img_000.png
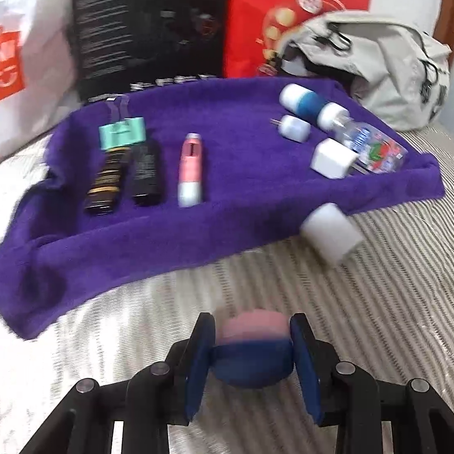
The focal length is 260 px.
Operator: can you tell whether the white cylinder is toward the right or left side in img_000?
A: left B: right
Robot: B
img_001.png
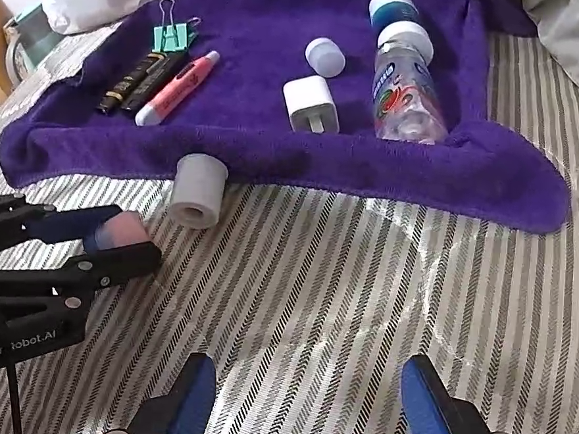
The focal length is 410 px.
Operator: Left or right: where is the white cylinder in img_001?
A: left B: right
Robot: A
